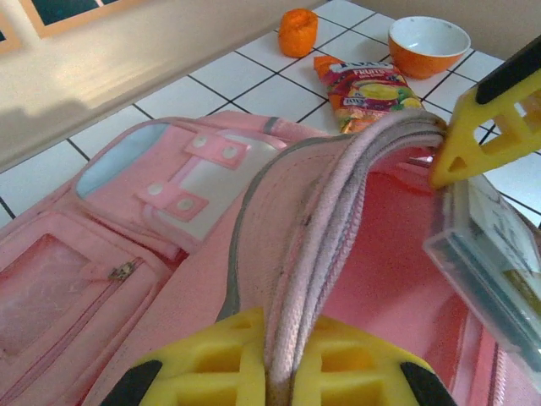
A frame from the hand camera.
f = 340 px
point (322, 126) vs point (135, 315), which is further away Point (322, 126)
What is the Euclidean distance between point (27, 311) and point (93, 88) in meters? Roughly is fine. 0.30 m
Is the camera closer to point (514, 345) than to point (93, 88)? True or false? True
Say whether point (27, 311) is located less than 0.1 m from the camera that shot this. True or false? False
